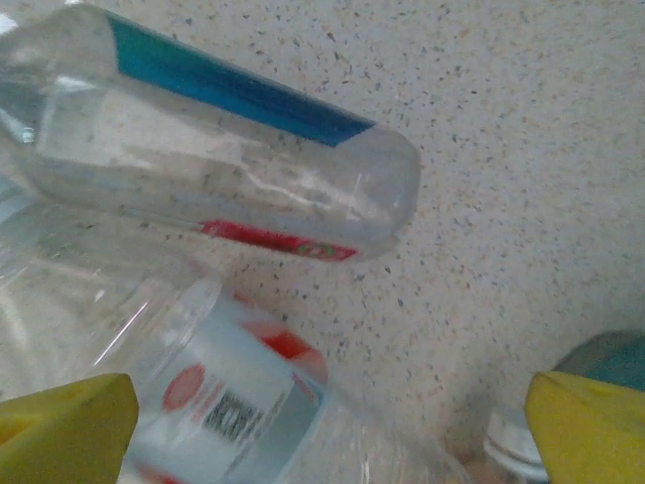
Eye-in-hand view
If the blue-capped bottle at pixel x=124, y=120 is the target, is a rightward correction in the camera view the wrong move? Format: JSON
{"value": "yes"}
With col = 1 - int(2 * x / width), which index would the blue-capped bottle at pixel x=124, y=120 get, column 0 or column 1? Format: JSON
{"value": "column 1"}
Tap the white cap at pixel x=509, y=444 on its right side, camera view. Does the white cap at pixel x=509, y=444 end up closer or farther, relative to the label at pixel x=276, y=241? Format: JSON
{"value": "closer"}
In 'from the camera, the label at pixel x=276, y=241 is on the ___ of the white cap at pixel x=509, y=444', which option is correct, left or right? Format: JSON
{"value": "left"}
If a horizontal line swept down the image from its top edge, which would it touch first, the blue-capped bottle at pixel x=124, y=120 or the label at pixel x=276, y=241? Format: JSON
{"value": "the blue-capped bottle"}
